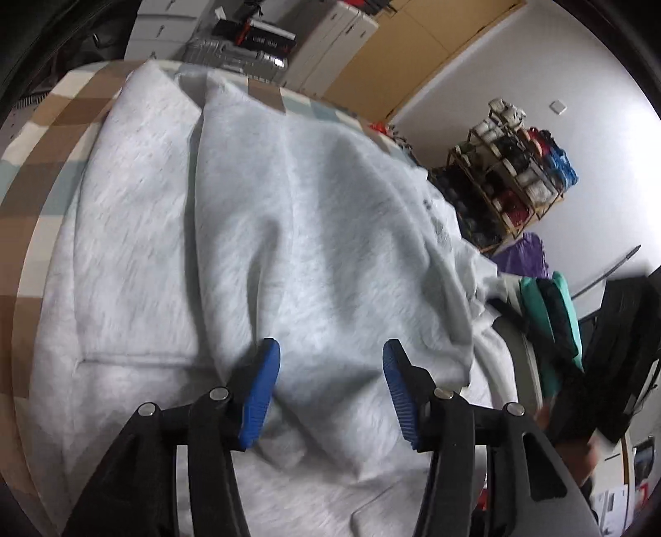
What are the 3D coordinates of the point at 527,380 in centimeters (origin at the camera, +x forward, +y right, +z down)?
(31.2, 33.1, 16.4)

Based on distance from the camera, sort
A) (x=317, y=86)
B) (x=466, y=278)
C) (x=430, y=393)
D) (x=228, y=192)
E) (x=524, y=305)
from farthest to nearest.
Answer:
(x=317, y=86), (x=524, y=305), (x=466, y=278), (x=228, y=192), (x=430, y=393)

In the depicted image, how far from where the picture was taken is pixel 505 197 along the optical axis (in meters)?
1.049

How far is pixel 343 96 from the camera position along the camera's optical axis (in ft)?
5.076

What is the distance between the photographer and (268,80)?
778mm

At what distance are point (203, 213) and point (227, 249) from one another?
0.095ft

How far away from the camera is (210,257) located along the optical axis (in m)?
0.111

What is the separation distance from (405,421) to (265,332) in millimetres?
71

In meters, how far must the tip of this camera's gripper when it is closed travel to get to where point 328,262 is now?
0.052

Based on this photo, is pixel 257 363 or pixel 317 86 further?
pixel 317 86

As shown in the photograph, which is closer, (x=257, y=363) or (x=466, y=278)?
(x=257, y=363)

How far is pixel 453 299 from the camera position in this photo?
0.509 ft

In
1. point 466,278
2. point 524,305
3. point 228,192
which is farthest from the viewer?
point 524,305

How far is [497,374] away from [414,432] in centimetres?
25.5

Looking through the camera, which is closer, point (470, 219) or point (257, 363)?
point (257, 363)

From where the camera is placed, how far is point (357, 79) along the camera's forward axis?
141.2 cm

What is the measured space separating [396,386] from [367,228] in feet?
0.346

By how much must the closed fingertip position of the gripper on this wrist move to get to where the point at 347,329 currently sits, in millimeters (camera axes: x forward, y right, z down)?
(7, 10, -9)

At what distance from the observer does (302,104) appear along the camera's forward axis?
0.333 m

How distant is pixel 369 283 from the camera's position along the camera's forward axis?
151mm

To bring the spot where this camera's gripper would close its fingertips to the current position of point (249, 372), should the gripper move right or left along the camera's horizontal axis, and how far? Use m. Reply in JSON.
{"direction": "left", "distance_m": 0.030}

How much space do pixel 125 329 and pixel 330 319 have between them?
0.336 ft

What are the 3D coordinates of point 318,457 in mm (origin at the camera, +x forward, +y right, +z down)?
(101, -6, 82)

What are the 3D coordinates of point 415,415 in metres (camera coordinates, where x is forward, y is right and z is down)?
(0.070, 0.027, 0.042)

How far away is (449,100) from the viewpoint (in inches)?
57.25

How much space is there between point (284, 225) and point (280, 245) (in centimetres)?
1.3

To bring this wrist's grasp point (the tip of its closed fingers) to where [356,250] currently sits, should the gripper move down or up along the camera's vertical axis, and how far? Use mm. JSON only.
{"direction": "up", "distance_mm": 55}
